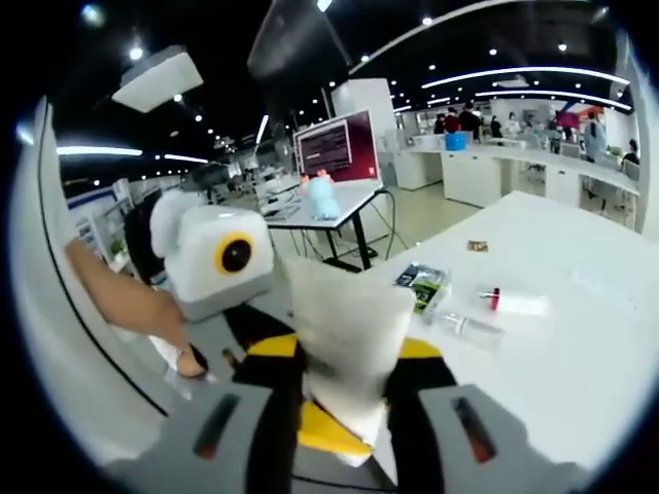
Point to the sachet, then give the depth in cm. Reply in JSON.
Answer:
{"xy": [421, 285], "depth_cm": 47.0}

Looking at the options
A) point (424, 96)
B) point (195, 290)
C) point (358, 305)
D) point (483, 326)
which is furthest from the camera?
point (424, 96)

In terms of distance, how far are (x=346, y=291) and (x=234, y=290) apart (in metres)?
0.084

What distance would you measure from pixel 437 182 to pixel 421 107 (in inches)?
97.69

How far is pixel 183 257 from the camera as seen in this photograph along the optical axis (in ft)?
0.305

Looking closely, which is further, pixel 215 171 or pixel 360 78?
pixel 215 171

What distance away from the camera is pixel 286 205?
0.683m

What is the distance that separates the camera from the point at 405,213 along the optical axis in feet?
9.516

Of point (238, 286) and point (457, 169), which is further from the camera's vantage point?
point (457, 169)

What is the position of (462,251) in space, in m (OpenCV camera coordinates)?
(0.335, 0.030, 0.545)

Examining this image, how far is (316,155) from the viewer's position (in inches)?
28.65

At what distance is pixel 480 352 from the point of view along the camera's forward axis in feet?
0.900

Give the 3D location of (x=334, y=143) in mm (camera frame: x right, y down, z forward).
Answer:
(-32, -324, 669)

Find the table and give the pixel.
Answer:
(577, 349)

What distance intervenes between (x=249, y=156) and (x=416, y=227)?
4348 mm

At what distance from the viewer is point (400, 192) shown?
3843mm

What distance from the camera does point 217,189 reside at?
4700mm

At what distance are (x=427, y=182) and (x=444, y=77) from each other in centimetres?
293.6

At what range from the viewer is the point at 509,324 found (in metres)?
0.295
